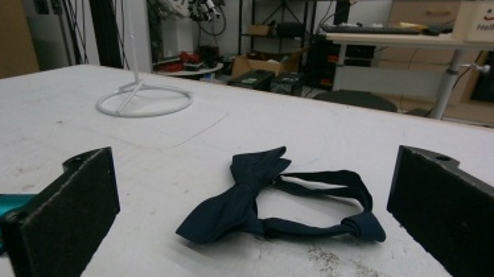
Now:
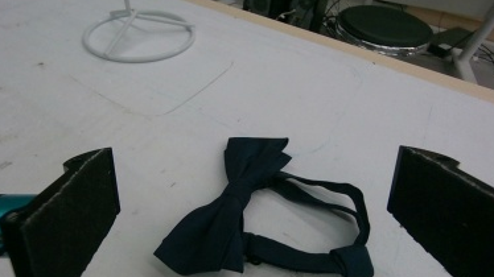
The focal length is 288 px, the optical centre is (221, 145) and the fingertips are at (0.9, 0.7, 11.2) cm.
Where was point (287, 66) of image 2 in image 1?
[275, 112]
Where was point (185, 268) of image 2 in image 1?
[206, 239]
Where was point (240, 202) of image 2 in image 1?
[250, 188]
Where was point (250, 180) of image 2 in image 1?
[257, 175]
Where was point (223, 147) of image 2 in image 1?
[229, 163]
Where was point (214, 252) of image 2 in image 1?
[231, 223]
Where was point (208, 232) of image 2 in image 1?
[223, 212]
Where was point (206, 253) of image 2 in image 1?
[224, 225]
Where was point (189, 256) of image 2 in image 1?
[208, 230]
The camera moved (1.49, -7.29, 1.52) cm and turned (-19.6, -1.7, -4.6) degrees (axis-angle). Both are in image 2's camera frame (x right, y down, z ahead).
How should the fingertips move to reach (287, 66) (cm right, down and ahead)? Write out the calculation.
In image 1: (275, 112)
Lens distortion: small
Corrected for the turn = (275, 112) rotated by (19.6, 1.7, 4.6) degrees = (297, 9)
Parallax in y = 9 - 66 = -57 px
Pixels from centre = 9 - 145 = -136 px
Depth = (focal length × move down - pixels from centre × move ahead) / parallax = (288 × (-7.29) - (-136) × 1.52) / (-57) = (-2099.52 - (-206.72)) / (-57) = -1892.8 / (-57) = 33.2 cm
Right of the camera = (x - centre x) × depth / focal length = (287 - 221) × 33.2 / 288 = 7.6 cm
Down from the camera = (y - centre y) × depth / focal length = (66 - 145) × 33.2 / 288 = -9.1 cm
Offset = (right, down, depth) - fingertips = (7.6, -9.1, 33.2) - (0.9, 0.7, 11.2) = (6.7, -9.8, 22.0) cm
If I closed now, would that point be between the fingertips? no
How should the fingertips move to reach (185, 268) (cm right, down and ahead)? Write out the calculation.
In image 1: (206, 239)
Lens distortion: small
Corrected for the turn = (206, 239) rotated by (19.6, 1.7, 4.6) degrees = (212, 136)
Parallax in y = 136 - 268 = -132 px
Pixels from centre = 136 - 145 = -9 px
Depth = (focal length × move down - pixels from centre × move ahead) / parallax = (288 × (-7.29) - (-9) × 1.52) / (-132) = (-2099.52 - (-13.68)) / (-132) = -2085.84 / (-132) = 15.8 cm
Right of the camera = (x - centre x) × depth / focal length = (185 - 221) × 15.8 / 288 = -2.0 cm
Down from the camera = (y - centre y) × depth / focal length = (268 - 145) × 15.8 / 288 = 6.7 cm
Offset = (right, down, depth) - fingertips = (-2.0, 6.7, 15.8) - (0.9, 0.7, 11.2) = (-2.9, 6.0, 4.6) cm
If I closed now, would that point be between the fingertips? no
